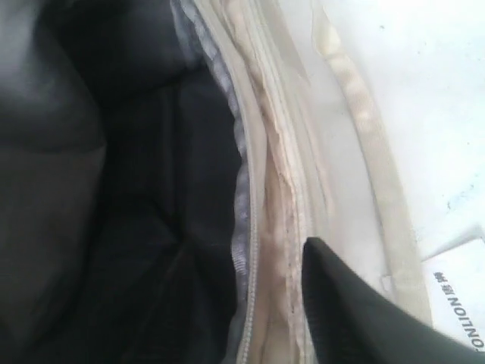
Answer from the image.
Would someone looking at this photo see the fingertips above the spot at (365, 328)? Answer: Yes.
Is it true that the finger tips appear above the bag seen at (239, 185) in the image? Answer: No.
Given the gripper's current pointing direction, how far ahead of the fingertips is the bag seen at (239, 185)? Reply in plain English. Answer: The remaining forward travel before the fingers are even with the bag seen at (239, 185) is 0.05 m.
